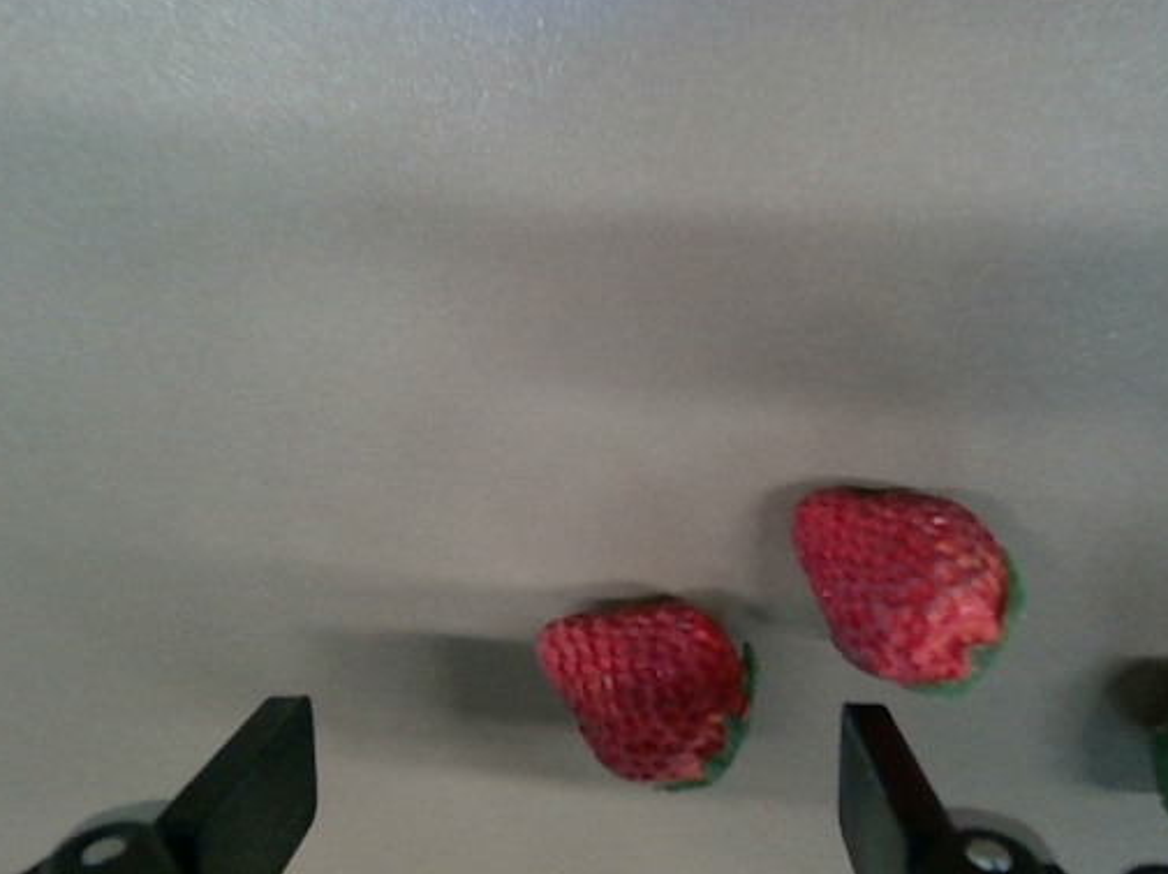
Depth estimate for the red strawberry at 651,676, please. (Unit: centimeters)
14.9 centimeters.
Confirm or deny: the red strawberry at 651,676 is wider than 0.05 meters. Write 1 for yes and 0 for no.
0
